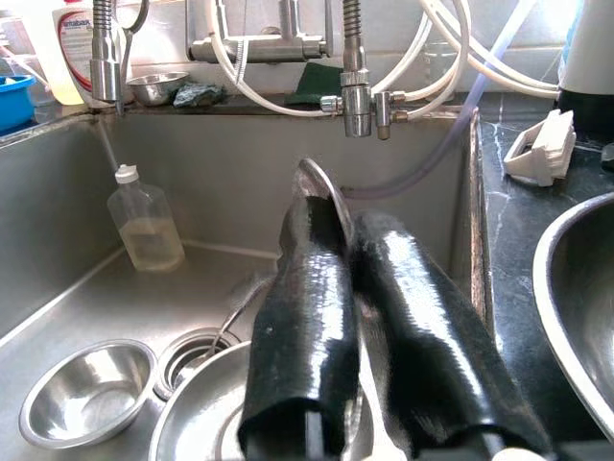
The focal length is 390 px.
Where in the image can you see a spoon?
(317, 183)

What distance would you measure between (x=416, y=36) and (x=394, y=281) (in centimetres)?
42.2

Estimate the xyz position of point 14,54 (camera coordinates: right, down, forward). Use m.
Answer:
(-0.501, -0.287, 0.653)

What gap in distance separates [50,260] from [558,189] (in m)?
0.606

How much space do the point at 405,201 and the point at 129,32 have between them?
1.464 ft

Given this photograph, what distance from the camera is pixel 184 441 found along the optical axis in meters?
0.333

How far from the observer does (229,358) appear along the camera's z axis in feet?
1.335

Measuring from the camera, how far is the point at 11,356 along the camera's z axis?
474 millimetres

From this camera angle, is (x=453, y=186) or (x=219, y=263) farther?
(x=219, y=263)

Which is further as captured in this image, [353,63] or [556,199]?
[353,63]

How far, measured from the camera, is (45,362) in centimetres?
46.3

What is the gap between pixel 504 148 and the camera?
28.7 centimetres

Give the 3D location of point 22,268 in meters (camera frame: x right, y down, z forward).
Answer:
(-0.379, 0.063, 0.504)

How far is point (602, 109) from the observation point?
285 millimetres

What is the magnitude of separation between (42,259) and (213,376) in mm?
323

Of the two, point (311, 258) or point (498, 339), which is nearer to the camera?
point (311, 258)

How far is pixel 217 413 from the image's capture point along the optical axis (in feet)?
1.171

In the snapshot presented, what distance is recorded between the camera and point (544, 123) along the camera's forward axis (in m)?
0.255
